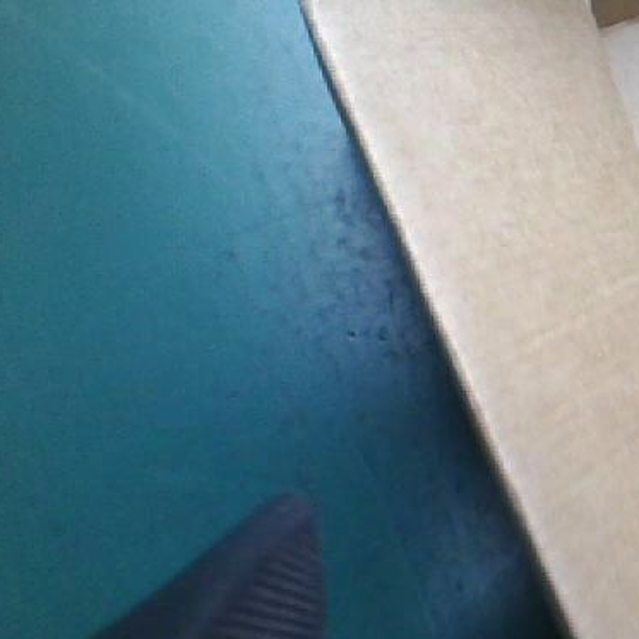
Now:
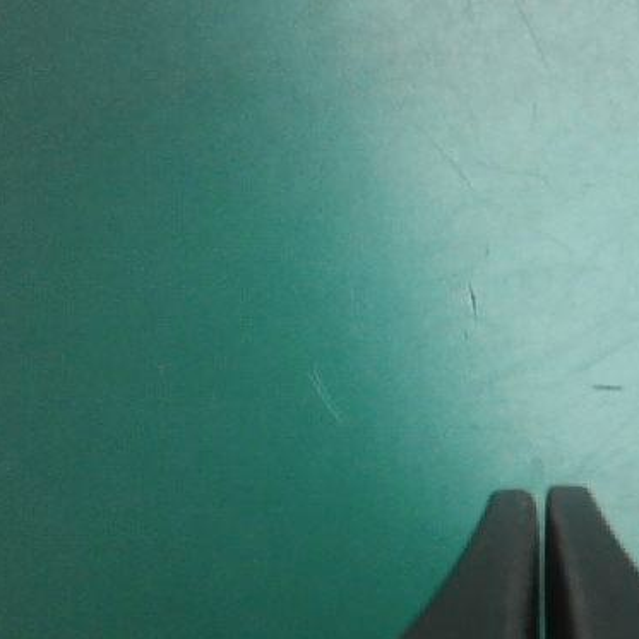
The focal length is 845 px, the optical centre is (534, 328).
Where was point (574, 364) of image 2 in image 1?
out of view
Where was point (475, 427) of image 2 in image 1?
out of view
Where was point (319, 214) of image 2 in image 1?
out of view
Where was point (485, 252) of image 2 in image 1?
out of view
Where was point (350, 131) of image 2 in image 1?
out of view
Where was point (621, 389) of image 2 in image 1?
out of view
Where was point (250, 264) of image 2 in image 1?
out of view
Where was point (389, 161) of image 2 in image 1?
out of view
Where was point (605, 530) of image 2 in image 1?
on the gripper
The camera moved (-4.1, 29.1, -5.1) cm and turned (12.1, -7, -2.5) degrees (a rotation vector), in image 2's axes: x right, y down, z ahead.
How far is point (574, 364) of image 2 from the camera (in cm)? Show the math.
In image 1: out of view, so can't triangulate
Depth by eye: about 26.1 cm
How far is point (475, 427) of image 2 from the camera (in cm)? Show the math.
In image 1: out of view, so can't triangulate
Depth by eye: about 25.4 cm
